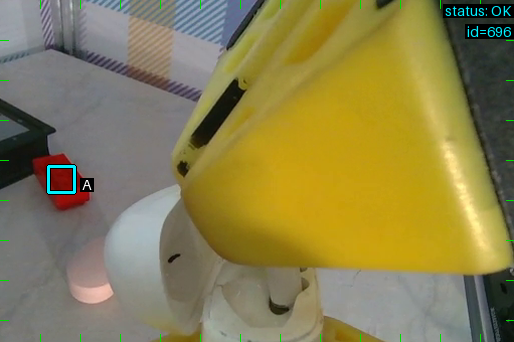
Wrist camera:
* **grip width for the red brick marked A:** 1.4 inches.
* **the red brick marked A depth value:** 15.3 inches.
